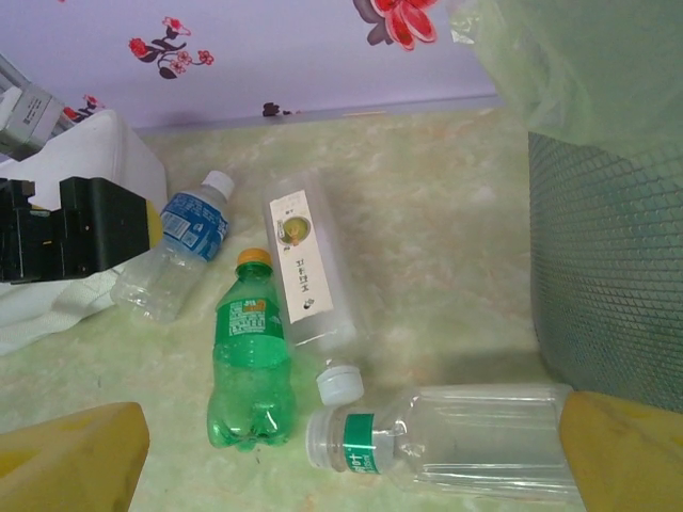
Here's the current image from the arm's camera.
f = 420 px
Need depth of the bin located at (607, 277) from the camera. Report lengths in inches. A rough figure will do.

5 in

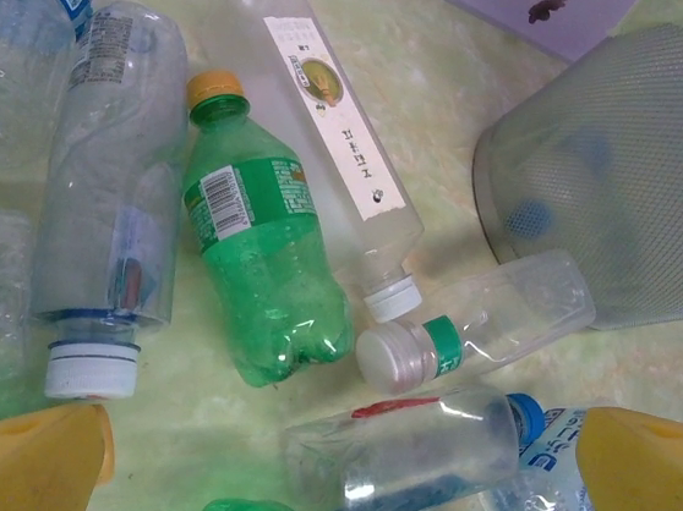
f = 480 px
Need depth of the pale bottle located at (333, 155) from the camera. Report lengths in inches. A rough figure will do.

10 in

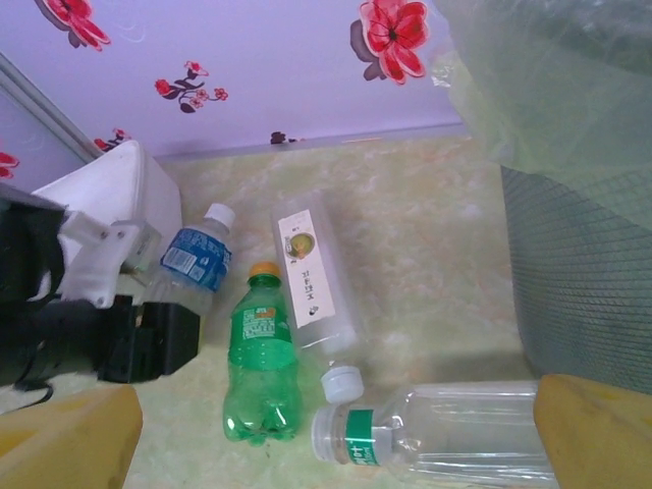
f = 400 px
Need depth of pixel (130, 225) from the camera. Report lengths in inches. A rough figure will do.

13 in

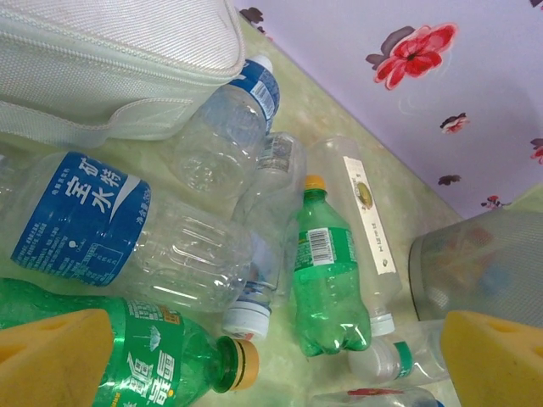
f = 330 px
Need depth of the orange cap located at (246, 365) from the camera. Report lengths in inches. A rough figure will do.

8 in

